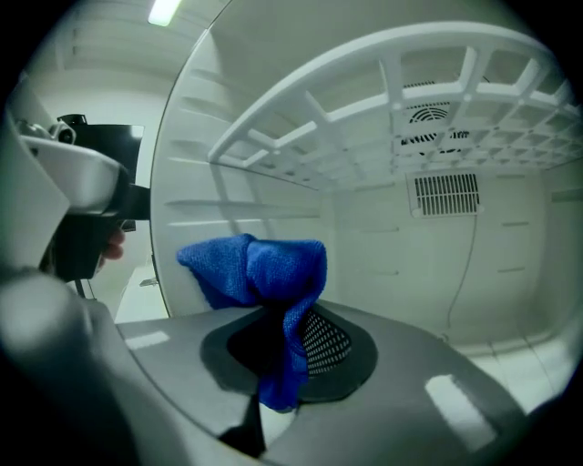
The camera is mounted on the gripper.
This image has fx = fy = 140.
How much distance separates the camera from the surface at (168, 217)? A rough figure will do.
~0.06 m
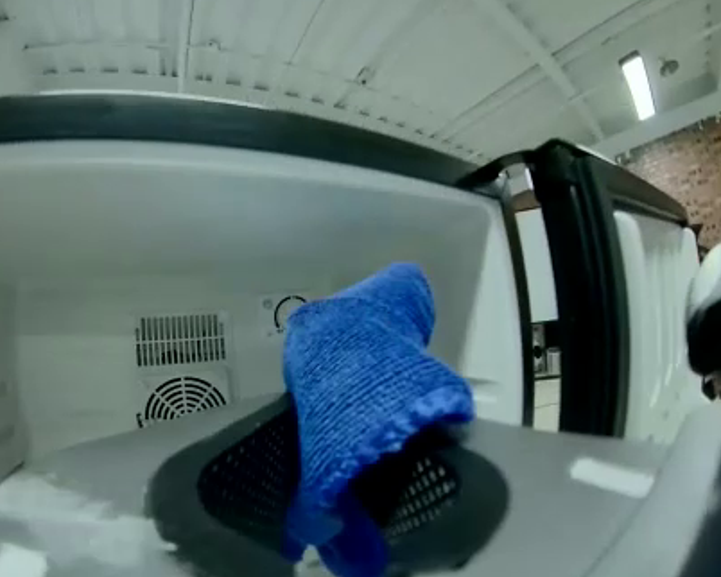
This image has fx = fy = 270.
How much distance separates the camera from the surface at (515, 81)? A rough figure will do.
~1.93 m
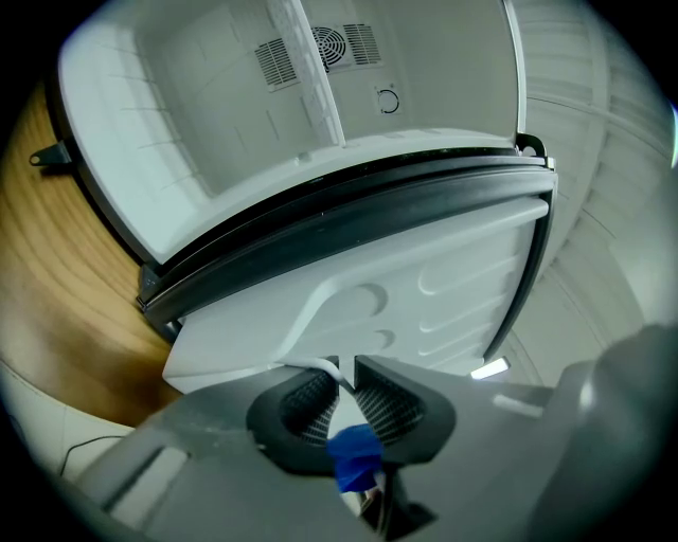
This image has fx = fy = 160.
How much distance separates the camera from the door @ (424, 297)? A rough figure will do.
~0.14 m
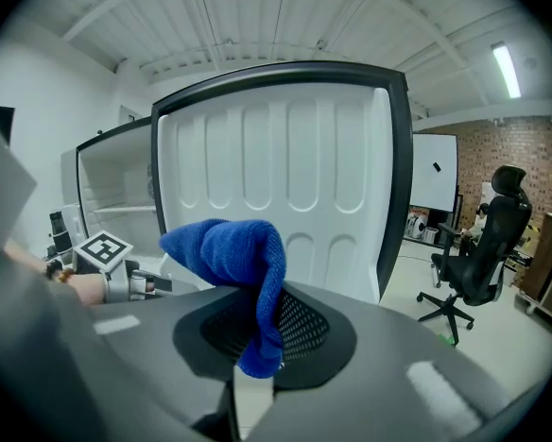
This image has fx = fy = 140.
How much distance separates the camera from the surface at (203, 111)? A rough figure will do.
~0.17 m
